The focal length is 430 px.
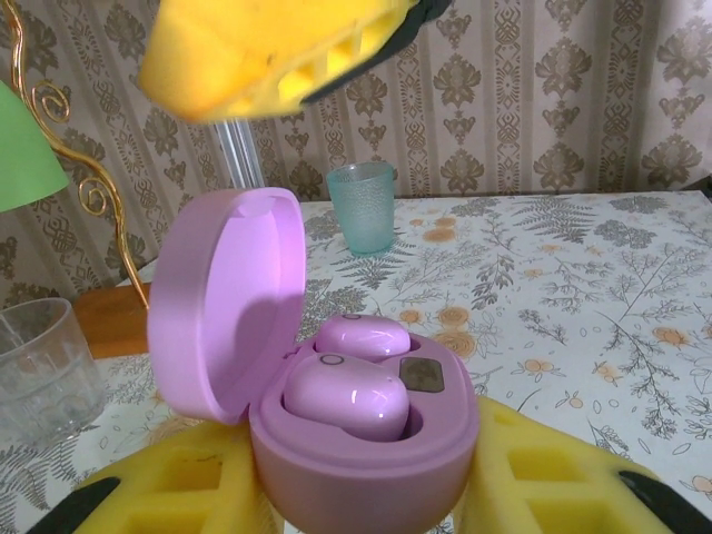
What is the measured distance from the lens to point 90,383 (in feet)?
1.120

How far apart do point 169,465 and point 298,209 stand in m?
0.057

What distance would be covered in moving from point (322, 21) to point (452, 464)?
92 mm

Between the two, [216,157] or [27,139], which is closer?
[27,139]

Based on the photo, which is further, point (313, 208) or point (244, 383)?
point (313, 208)

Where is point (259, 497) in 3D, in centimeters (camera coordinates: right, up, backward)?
(-1.6, -3.6, -6.8)

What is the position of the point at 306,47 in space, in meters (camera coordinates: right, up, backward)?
(-0.012, 0.048, -0.095)

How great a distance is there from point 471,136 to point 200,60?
622mm

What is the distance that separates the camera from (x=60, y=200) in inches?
20.35

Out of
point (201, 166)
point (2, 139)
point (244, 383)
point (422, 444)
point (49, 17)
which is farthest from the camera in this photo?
point (201, 166)

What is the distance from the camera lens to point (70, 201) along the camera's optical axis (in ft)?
1.733

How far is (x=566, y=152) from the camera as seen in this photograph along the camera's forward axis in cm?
62.3

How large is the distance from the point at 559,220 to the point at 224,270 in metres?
0.525

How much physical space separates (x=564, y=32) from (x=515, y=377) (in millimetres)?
479

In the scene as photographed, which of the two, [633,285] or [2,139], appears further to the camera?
[633,285]

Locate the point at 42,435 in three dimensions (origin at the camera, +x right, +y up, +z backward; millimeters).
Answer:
(-238, -126, -322)

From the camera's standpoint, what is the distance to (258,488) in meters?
0.067

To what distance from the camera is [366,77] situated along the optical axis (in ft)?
2.195

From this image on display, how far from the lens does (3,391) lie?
0.293 m

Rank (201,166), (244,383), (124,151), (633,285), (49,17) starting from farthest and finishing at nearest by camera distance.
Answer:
(201,166) > (124,151) > (49,17) > (633,285) > (244,383)

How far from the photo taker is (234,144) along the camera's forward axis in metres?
0.784

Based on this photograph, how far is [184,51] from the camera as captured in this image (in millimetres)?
91

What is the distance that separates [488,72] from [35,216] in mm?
605
